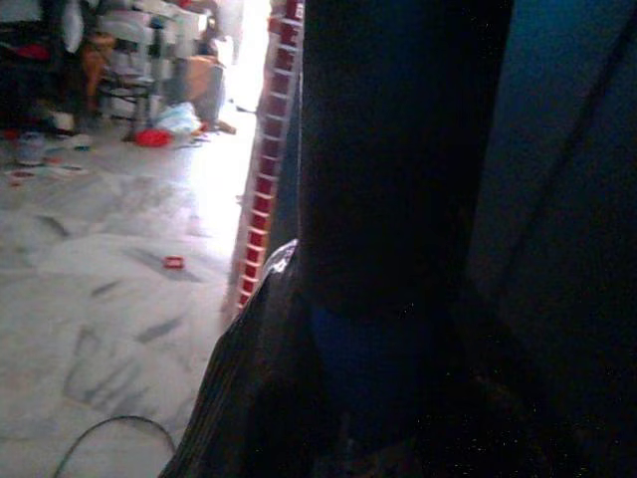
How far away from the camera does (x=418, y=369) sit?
0.064m

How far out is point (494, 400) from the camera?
57 mm

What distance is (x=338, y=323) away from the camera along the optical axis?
6.3 centimetres

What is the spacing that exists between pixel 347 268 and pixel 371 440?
0.029 metres

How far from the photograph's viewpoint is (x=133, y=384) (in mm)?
1020

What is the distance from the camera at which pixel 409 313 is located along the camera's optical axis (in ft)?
0.201

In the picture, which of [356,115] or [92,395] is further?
[92,395]

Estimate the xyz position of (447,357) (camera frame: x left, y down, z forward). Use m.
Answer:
(-0.020, 0.019, 0.062)

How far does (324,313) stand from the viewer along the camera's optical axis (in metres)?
0.064

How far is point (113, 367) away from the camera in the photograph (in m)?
1.054

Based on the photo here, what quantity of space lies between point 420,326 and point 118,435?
1049 millimetres

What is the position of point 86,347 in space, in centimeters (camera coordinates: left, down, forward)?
(62.7, 30.5, 109.6)

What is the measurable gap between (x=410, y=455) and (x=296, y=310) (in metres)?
0.031

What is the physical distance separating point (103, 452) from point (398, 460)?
1021 mm

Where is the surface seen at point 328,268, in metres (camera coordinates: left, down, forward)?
(-0.002, 0.005, 0.061)

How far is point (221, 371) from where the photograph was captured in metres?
0.063

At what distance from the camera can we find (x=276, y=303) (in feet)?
0.209

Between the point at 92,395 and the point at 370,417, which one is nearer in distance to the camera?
the point at 370,417

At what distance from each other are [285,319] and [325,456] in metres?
0.023
